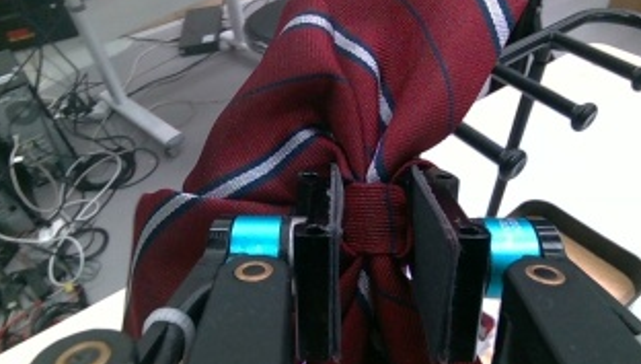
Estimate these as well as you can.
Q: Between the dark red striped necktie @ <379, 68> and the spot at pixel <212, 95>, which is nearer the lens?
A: the dark red striped necktie @ <379, 68>
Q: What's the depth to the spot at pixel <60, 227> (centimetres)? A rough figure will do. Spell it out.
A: one hundred thirty centimetres
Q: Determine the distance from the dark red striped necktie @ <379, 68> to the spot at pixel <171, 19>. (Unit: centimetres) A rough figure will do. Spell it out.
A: two hundred fifty-one centimetres
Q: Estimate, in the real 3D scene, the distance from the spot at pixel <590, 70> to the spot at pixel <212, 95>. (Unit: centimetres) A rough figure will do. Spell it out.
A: one hundred forty-eight centimetres
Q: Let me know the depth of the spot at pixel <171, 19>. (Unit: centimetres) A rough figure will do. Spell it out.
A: two hundred thirty-three centimetres
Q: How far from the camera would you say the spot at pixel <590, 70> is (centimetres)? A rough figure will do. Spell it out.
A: fifty-three centimetres
